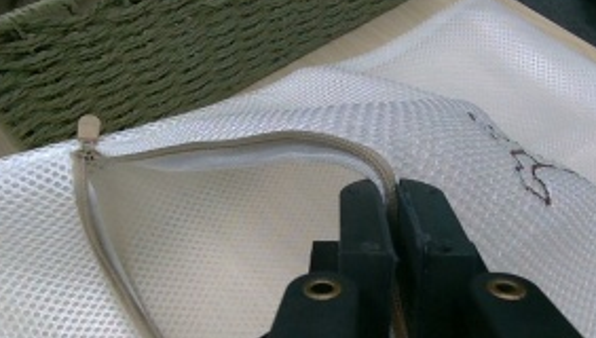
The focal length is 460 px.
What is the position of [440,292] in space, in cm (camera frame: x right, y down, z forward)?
(2.4, 2.1, 7.5)

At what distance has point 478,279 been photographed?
2.77 inches

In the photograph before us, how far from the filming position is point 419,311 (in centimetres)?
7.6

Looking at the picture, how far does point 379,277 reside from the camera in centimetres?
7.6

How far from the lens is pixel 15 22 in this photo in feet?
0.75

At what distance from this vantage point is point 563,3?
4.945ft

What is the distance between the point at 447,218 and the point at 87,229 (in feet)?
0.52

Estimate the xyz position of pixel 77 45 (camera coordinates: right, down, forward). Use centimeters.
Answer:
(-11.4, -6.4, 25.6)

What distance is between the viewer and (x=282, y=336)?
0.202ft

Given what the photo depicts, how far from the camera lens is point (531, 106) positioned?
0.34 meters

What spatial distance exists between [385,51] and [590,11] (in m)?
1.50

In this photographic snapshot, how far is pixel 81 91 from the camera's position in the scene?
0.28m

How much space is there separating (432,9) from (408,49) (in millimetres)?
68

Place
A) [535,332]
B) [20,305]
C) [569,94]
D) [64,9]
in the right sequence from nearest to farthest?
[535,332], [20,305], [64,9], [569,94]

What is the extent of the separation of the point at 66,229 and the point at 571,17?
1703 mm

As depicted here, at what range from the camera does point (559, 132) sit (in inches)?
12.72

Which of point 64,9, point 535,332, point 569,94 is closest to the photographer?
point 535,332

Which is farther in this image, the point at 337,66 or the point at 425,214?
the point at 337,66

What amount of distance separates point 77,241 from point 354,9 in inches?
10.97

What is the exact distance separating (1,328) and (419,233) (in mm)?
186

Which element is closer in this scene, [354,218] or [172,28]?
[354,218]

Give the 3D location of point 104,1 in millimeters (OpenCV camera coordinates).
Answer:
(-98, -86, 250)
